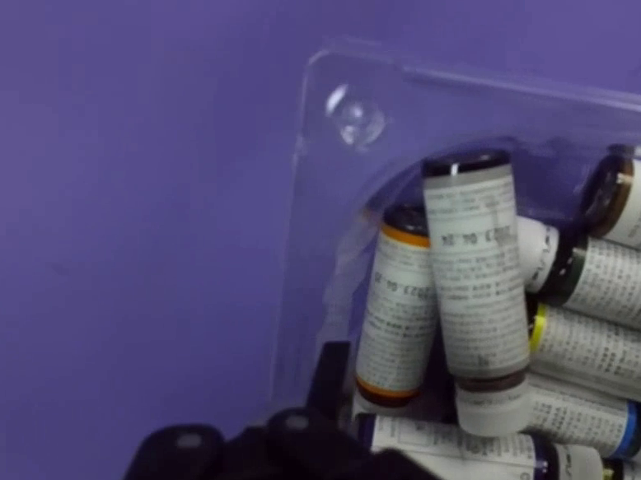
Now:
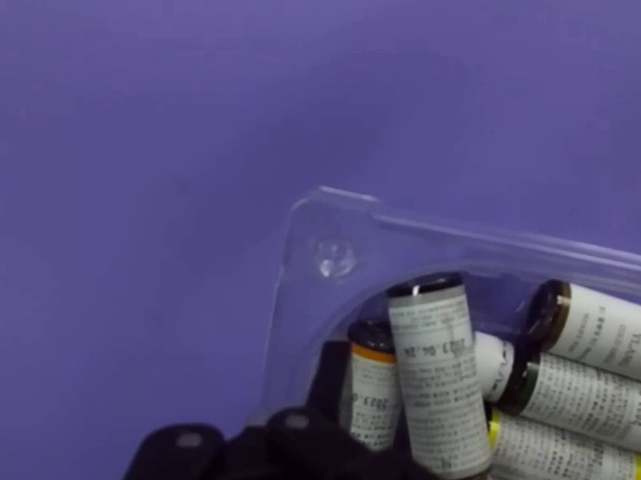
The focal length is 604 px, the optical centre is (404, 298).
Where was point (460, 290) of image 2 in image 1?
[507, 169]
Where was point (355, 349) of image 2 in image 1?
[390, 232]
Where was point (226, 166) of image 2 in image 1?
[239, 30]
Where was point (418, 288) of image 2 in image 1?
[457, 167]
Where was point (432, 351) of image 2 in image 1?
[473, 239]
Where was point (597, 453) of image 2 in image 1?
out of view
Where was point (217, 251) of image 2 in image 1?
[236, 131]
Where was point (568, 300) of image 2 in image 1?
[629, 178]
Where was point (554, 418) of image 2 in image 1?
[602, 310]
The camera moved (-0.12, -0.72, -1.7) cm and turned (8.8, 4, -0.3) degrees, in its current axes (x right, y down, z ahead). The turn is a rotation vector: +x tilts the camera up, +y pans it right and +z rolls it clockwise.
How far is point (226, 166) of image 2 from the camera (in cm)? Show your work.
Match in image 1: (239, 30)
Lens distortion: small
With the camera's turn undone = (239, 30) rotated by (-8.8, -4, 0.3) degrees = (204, 130)
Shift in y = 130 − 166 = -36 px
Pixels from centre = 130 − 298 = -168 px
Depth = (focal length × move down − pixels from centre × move ahead) ÷ shift = (604 × (-0.72) − (-168) × (-1.7)) ÷ (-36) = (-434.88 − 285.6) ÷ (-36) = -720.48 ÷ (-36) = 20.0 cm
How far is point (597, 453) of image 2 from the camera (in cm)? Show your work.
Match in image 1: out of view, so can't triangulate
Estimated depth ≈ 19.8 cm
